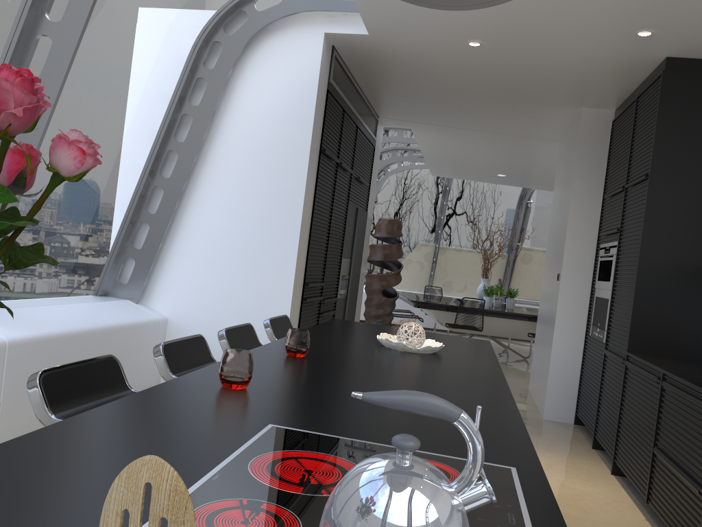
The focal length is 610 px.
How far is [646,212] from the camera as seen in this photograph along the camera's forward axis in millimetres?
4177

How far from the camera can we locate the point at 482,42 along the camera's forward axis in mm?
4323

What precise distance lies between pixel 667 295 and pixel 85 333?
3.82m

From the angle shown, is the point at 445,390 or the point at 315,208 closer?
the point at 445,390

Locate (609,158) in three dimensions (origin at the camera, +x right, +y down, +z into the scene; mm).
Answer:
(2346, -954, 5512)

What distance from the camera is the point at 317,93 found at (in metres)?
4.54

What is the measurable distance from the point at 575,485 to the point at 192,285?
305cm

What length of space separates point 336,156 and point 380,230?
8.52 ft

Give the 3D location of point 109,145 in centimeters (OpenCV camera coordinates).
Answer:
(-163, -80, 410)

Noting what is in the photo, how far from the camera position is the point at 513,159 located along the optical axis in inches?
334

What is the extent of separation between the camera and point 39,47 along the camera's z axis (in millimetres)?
3233

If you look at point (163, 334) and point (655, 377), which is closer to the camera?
point (655, 377)

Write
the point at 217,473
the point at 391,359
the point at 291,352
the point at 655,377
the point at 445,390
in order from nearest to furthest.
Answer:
the point at 217,473 < the point at 445,390 < the point at 291,352 < the point at 391,359 < the point at 655,377

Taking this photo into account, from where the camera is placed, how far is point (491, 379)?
2.40 m

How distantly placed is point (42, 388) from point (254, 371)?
0.63 meters

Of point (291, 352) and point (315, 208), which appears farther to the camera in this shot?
point (315, 208)

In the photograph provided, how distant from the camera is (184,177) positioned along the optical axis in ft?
15.2

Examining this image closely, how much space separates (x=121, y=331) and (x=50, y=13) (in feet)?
6.56

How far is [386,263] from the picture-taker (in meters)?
8.17

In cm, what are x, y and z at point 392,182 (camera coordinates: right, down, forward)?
(82, -160, 1209)

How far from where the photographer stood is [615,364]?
175 inches

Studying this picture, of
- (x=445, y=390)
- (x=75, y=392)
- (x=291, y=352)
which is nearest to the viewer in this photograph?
(x=75, y=392)

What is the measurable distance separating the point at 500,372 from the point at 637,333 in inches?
80.3
